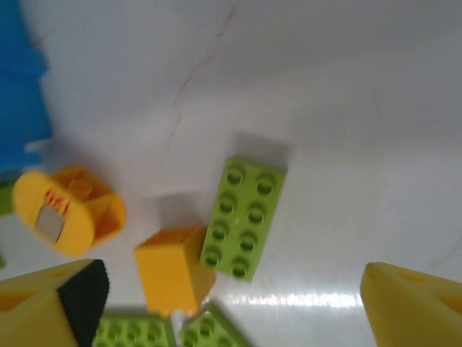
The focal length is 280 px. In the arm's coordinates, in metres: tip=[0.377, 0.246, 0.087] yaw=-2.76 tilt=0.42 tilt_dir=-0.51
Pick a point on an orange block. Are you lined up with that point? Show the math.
Orange block: at (171, 271)
Spot straight below the gripper: (262, 223)
Gap right in the image ≈ -0.047 m
Gap up in the image ≈ -0.028 m
Image right, in the arm's axes = (cos(yaw), sin(yaw)) = (cos(-2.76), sin(-2.76)) = (-0.928, -0.372)
Image up, in the arm's axes = (-sin(yaw), cos(yaw)) = (0.372, -0.928)
Move = gap right · image right + gap up · image up = -0.047 · (-0.928, -0.372) + (-0.028) · (0.372, -0.928) = (0.033, 0.043) m
Target = tip + move = (0.377, 0.246) + (0.033, 0.043) = (0.410, 0.289) m
Length of the move = √(0.033² + 0.043²) = 0.054 m
Lined up (within 0.02 m)? 0.054 ≥ 0.02, so no
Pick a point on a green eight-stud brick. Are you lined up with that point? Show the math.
Green eight-stud brick: at (243, 217)
Spot straight below the gripper: (262, 223)
Gap right in the image ≈ -0.010 m
Gap up in the image ≈ 0.003 m
Image right, in the arm's axes = (cos(yaw), sin(yaw)) = (cos(-2.76), sin(-2.76)) = (-0.928, -0.372)
Image up, in the arm's axes = (-sin(yaw), cos(yaw)) = (0.372, -0.928)
Move = gap right · image right + gap up · image up = -0.010 · (-0.928, -0.372) + 0.003 · (0.372, -0.928) = (0.010, 0.001) m
Target = tip + move = (0.377, 0.246) + (0.010, 0.001) = (0.387, 0.247) m
Length of the move = √(0.010² + 0.001²) = 0.010 m
Lined up (within 0.02 m)? 0.010 < 0.02, so yes
